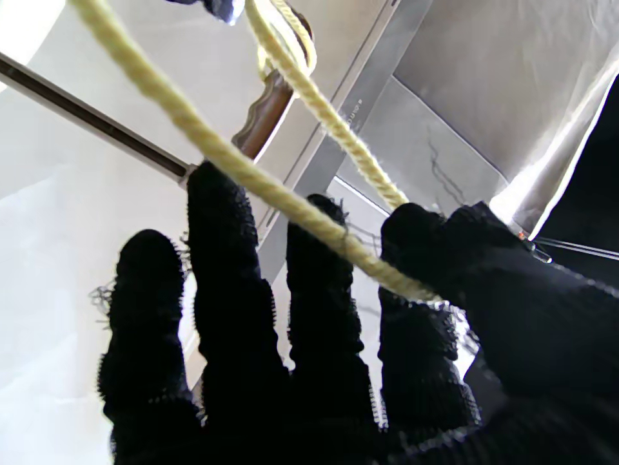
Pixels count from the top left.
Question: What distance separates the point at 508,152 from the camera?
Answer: 24.4 inches

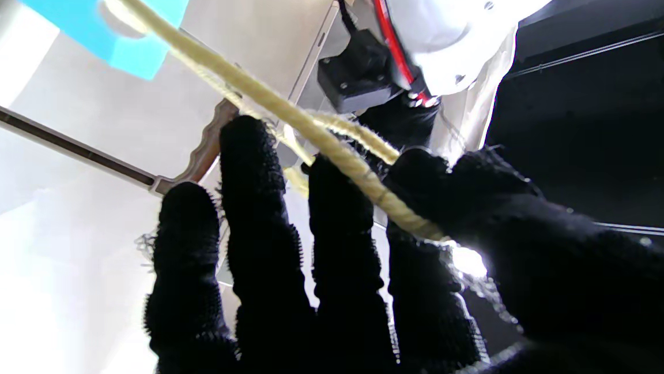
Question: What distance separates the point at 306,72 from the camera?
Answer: 21.6 inches

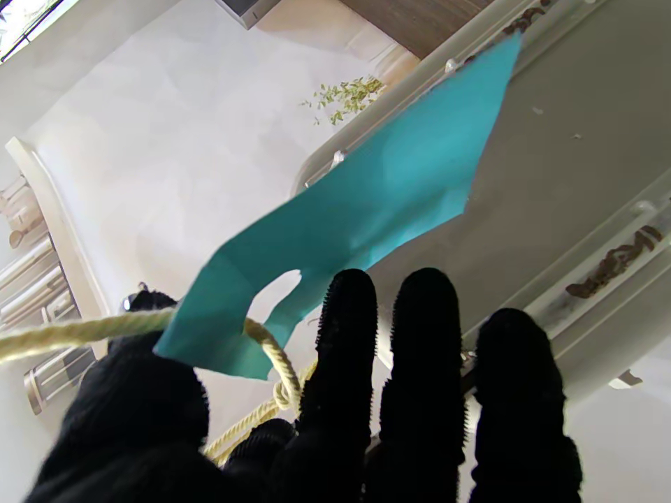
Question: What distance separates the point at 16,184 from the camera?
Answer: 21.6 inches

